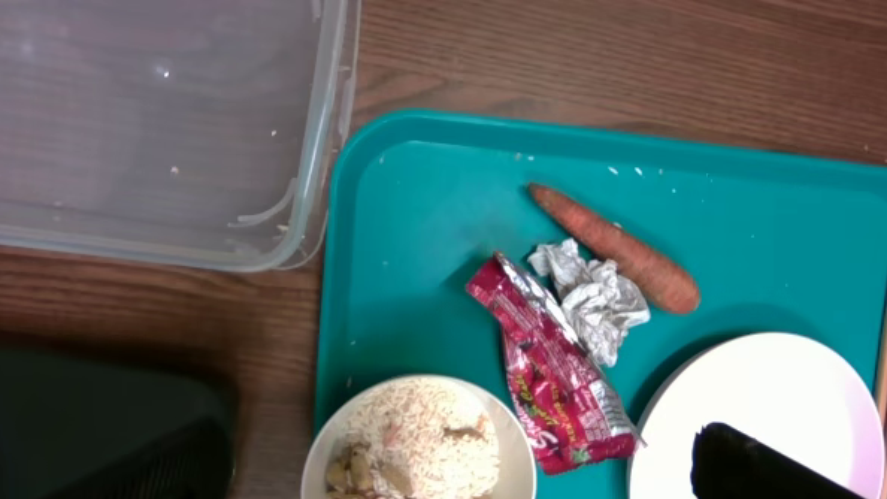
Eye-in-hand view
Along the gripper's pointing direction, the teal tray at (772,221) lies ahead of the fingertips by 24.2 centimeters.
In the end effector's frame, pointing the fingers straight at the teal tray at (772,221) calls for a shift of 21.2 centimeters to the right and 4.3 centimeters down.
